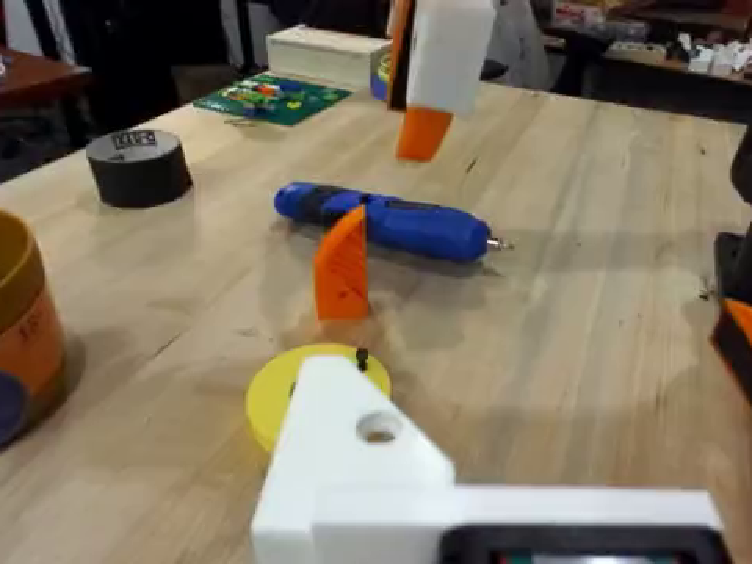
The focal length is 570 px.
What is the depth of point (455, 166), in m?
0.684
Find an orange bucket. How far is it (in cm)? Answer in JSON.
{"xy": [8, 328], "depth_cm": 30.0}
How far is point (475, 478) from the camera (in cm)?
33.2
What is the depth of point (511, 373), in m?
0.404
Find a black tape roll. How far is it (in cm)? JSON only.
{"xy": [137, 157], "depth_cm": 55.9}
